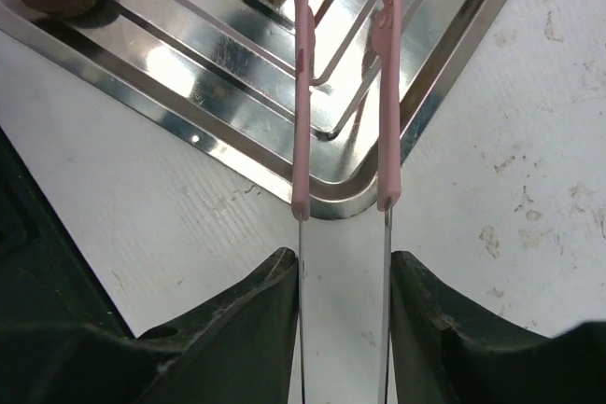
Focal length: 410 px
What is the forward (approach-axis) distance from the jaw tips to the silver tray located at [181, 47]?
138 mm
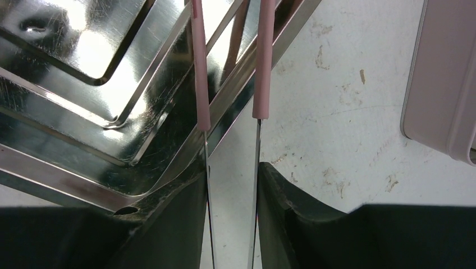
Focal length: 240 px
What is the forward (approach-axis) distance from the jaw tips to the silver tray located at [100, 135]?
27 mm
